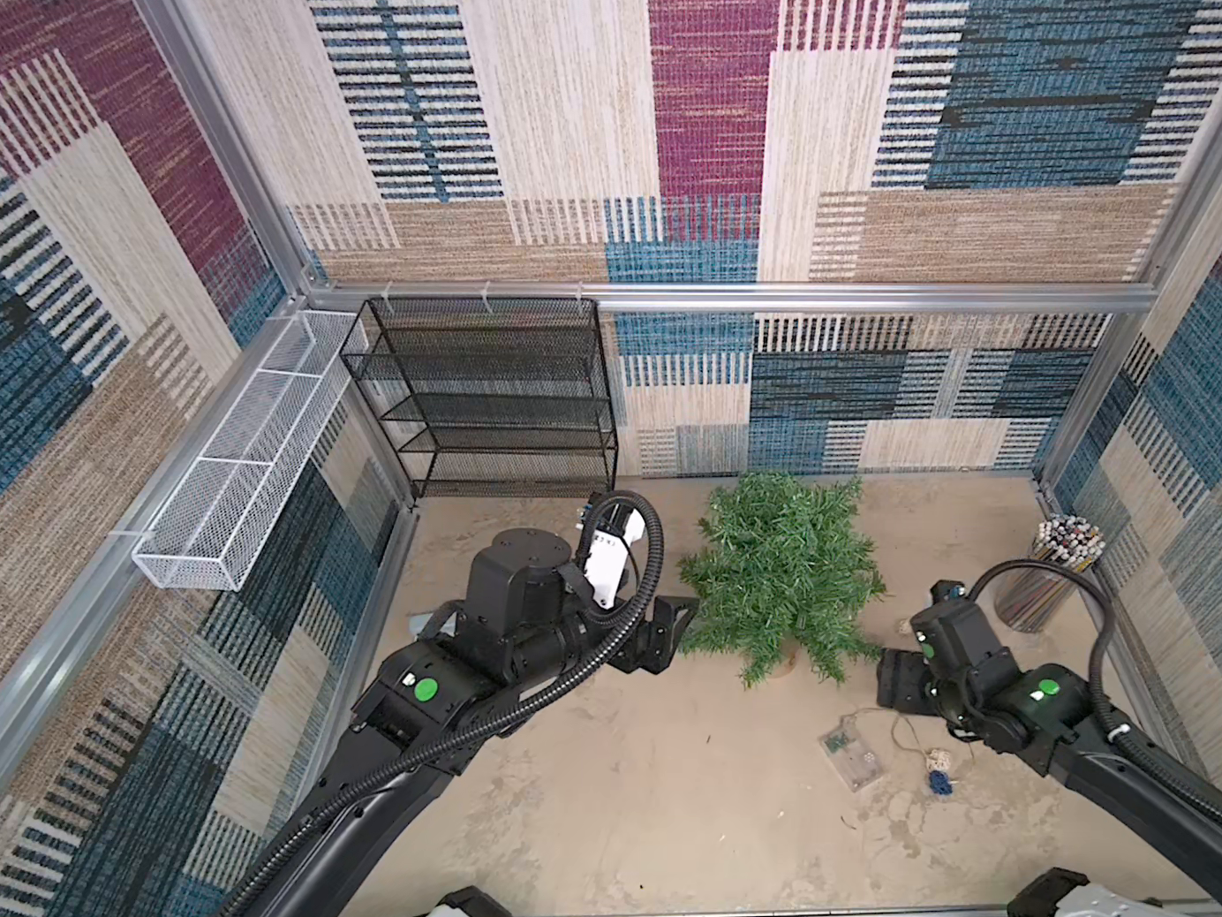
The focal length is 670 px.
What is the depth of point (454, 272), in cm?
94.6
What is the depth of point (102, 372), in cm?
64.2
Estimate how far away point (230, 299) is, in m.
0.82
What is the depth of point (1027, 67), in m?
0.76
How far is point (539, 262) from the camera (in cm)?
94.1
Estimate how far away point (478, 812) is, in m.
0.86
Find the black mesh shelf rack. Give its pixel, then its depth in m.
(454, 385), 1.105 m
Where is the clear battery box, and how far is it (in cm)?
(845, 745), 90.9 cm
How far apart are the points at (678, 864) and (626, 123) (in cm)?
89.7
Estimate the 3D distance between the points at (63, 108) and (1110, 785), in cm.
105.8
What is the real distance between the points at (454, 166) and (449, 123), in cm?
5.0
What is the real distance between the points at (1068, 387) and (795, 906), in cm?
92.2
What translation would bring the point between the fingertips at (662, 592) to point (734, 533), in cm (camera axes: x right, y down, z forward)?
7.4, -6.0, 7.6
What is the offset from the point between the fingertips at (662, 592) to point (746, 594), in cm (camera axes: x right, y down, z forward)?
8.9, 0.9, 9.2
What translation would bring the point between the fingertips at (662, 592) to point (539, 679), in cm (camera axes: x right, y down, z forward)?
-8.5, 5.7, -15.2
